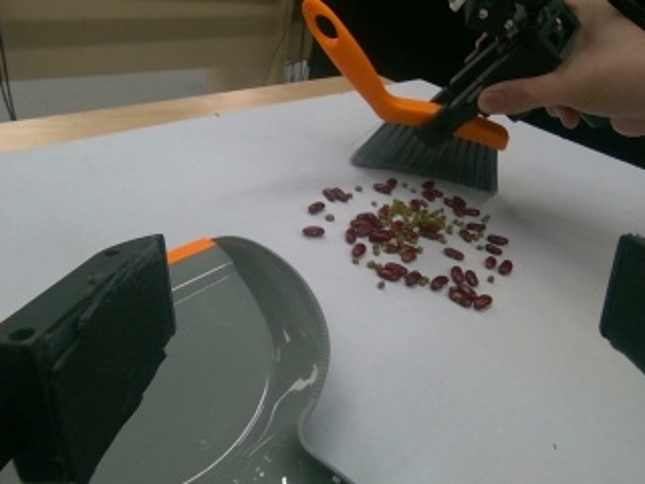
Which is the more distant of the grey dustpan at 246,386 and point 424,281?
Point 424,281

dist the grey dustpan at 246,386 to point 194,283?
3.0 inches

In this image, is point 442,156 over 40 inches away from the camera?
No

